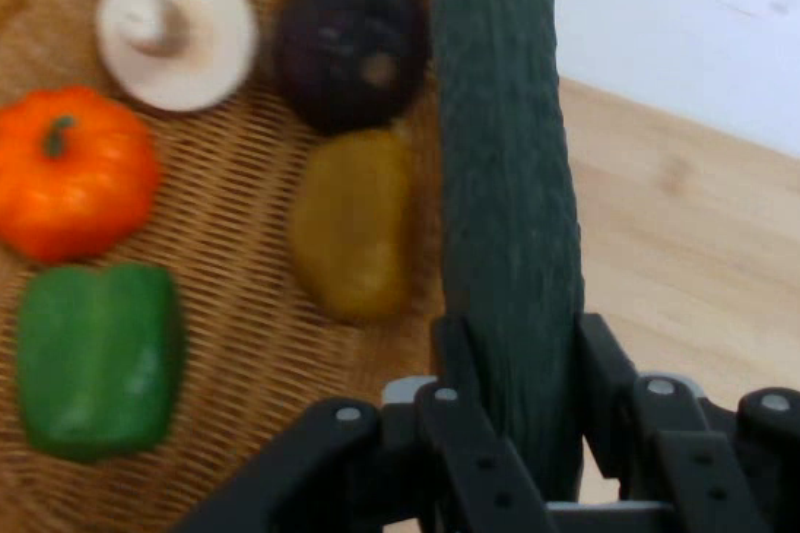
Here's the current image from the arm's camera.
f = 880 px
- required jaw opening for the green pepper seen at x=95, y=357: 0.067 meters
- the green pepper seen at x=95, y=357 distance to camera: 0.353 meters
